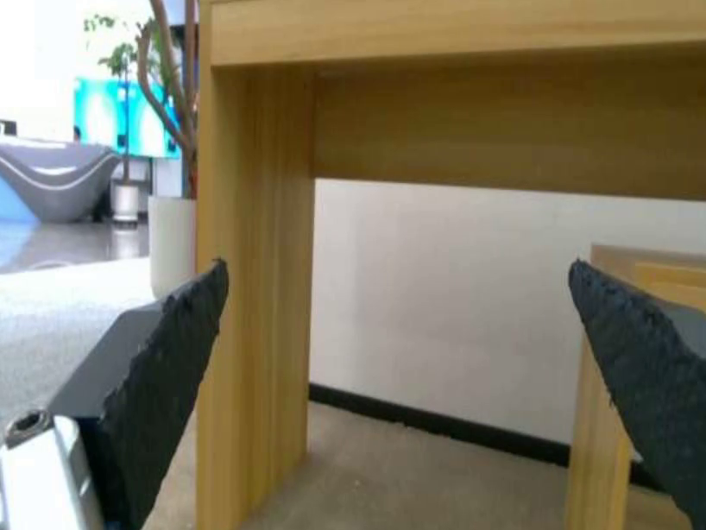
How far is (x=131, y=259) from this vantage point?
367.1 centimetres

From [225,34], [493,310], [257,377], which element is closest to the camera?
[225,34]

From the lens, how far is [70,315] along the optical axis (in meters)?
2.08

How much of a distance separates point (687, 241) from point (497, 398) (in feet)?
1.82

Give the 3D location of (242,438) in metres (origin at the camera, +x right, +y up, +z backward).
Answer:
(-0.221, -0.262, -0.826)

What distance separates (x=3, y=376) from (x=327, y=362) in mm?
1119

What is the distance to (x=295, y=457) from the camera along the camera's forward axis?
3.411 feet

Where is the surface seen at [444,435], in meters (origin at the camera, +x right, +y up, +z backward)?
(0.270, -0.377, -1.193)

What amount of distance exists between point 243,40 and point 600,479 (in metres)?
0.76

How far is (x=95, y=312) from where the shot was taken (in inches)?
85.34

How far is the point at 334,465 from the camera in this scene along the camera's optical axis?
104.1 centimetres

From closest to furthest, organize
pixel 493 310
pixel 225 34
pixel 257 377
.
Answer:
pixel 225 34
pixel 257 377
pixel 493 310

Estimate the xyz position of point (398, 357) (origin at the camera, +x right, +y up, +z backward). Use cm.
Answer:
(13.8, -21.4, -125.8)

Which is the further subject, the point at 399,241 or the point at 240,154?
the point at 399,241

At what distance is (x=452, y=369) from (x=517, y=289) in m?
0.25

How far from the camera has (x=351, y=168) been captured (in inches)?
38.40

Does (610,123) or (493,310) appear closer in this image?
(610,123)

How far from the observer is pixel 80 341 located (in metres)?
1.77

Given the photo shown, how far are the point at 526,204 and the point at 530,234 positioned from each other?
0.06 metres

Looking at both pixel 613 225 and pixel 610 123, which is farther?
pixel 613 225

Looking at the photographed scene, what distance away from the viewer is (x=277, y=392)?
0.94 m

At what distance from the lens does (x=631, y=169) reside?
744mm

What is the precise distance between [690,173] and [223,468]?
3.092 feet
